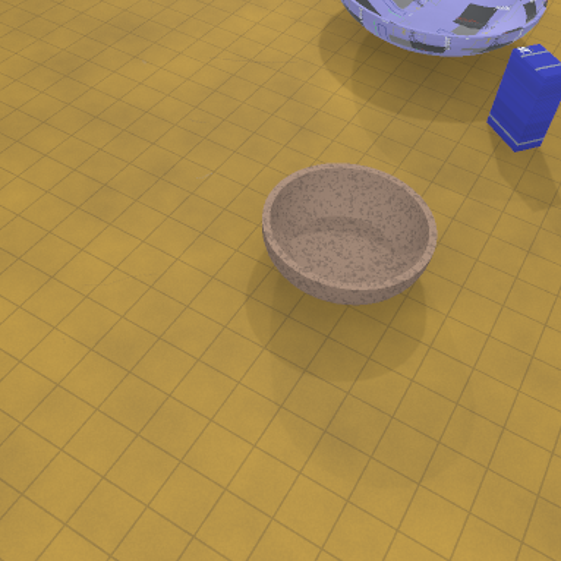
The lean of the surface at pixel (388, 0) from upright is 64 deg.
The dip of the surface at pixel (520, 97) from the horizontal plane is 90 deg.
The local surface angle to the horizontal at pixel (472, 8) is 28 deg.
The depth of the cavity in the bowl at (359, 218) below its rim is 2 centimeters.
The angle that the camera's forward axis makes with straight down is 39 deg.
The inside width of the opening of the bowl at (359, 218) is 7 centimeters.
